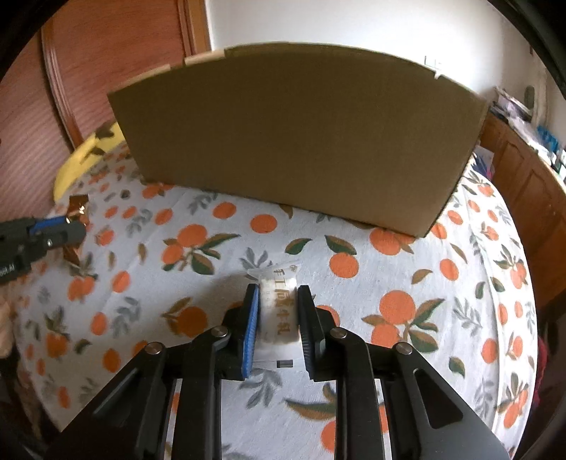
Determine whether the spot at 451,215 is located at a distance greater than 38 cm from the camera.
No.

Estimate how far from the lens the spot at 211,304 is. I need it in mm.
129 mm.

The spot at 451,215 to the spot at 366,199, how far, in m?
0.112 m.

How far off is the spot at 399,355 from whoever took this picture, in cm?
6.0 cm.

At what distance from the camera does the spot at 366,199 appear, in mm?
143 mm.

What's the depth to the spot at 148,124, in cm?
14.8 cm.

